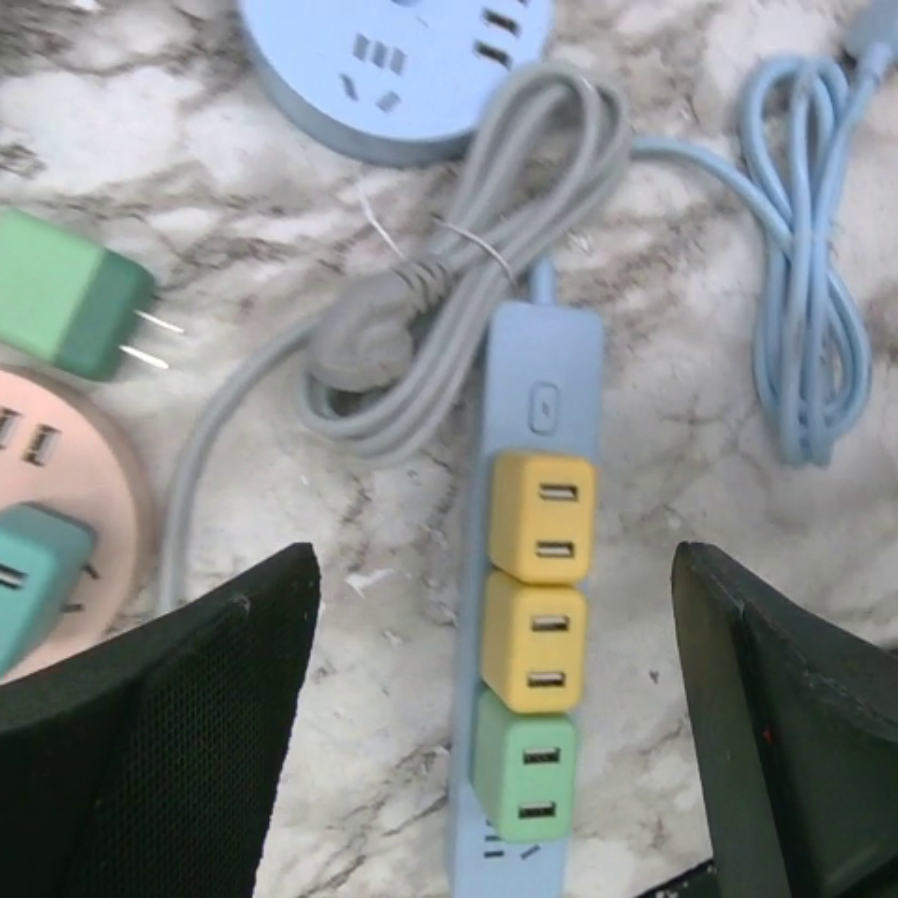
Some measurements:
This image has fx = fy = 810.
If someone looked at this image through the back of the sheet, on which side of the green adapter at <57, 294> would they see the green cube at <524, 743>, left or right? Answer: left
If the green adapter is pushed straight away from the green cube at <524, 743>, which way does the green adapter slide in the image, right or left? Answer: left
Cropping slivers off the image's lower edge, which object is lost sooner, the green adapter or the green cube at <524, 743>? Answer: the green cube
